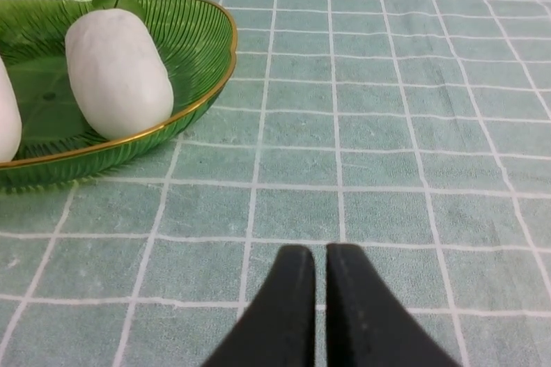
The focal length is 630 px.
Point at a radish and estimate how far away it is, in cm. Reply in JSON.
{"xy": [119, 82], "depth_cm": 36.0}
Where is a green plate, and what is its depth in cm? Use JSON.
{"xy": [20, 7], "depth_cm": 48.1}
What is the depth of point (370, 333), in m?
0.08
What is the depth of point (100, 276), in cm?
30.3
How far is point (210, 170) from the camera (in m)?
0.37
